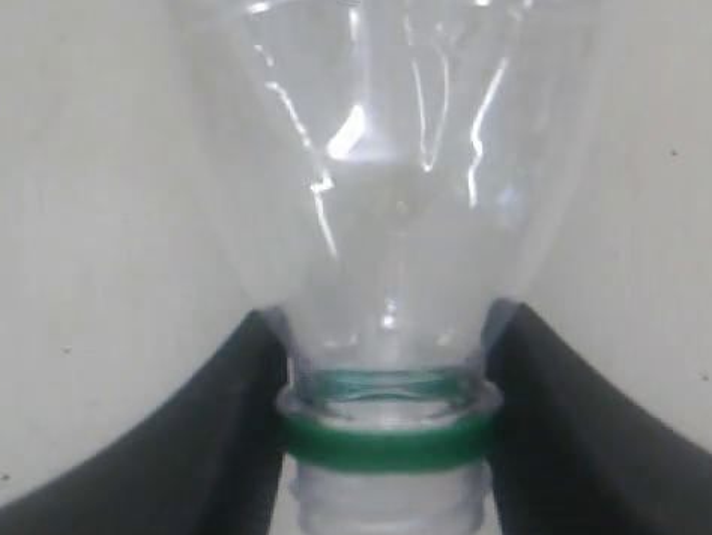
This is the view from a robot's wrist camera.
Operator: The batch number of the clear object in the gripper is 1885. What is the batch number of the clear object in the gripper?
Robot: Its batch number is 1885.
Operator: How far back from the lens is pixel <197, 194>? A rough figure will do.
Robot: 5 in
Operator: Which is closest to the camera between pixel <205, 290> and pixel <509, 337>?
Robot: pixel <509, 337>
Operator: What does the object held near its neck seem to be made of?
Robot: It seems to be made of clear plastic.
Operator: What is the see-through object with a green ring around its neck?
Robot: It is a bottle.
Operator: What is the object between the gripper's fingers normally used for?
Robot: It is normally used for holding drinks or other liquids.
